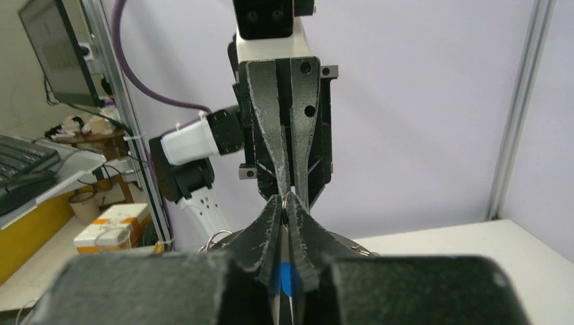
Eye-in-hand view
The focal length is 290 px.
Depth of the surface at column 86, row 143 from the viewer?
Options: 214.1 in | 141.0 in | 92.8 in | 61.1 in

92.8 in

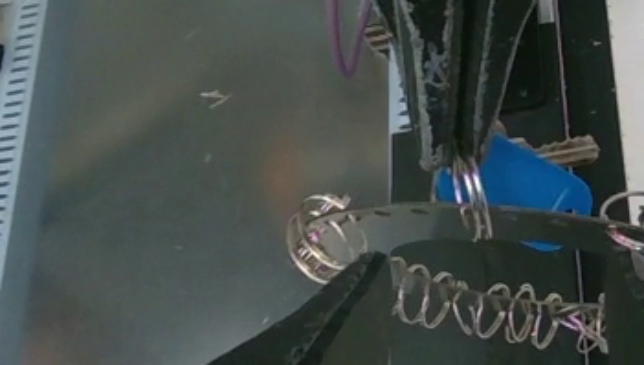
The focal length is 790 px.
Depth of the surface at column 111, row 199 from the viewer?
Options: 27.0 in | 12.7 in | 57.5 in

27.0 in

